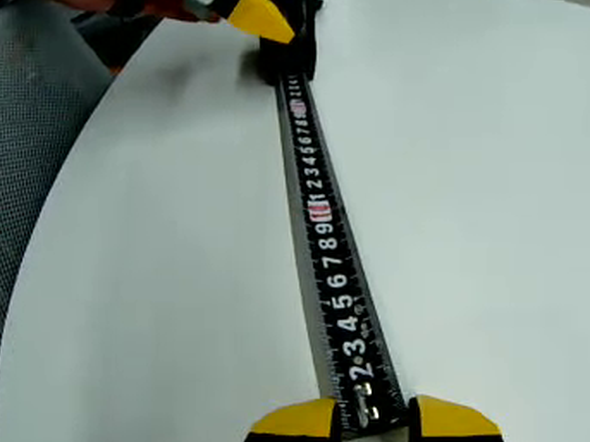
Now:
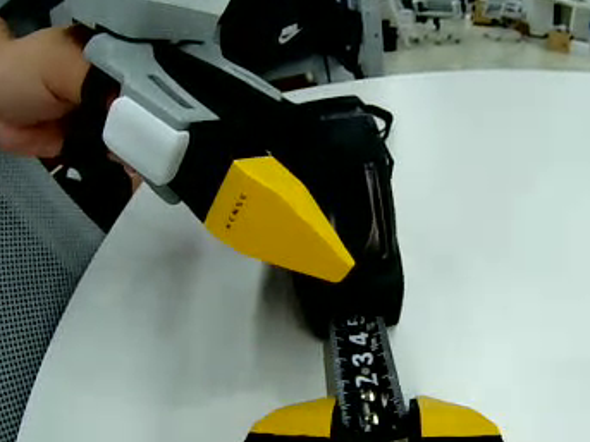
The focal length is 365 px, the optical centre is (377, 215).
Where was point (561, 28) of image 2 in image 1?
out of view
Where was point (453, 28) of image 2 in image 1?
out of view
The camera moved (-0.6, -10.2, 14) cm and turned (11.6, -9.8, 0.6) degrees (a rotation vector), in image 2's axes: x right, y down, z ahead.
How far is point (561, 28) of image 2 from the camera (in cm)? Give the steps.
Match in image 1: out of view, so can't triangulate
Depth by eye ~ 369.8 cm
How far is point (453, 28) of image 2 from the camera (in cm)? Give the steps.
Match in image 1: out of view, so can't triangulate
Depth by eye ~ 435.4 cm
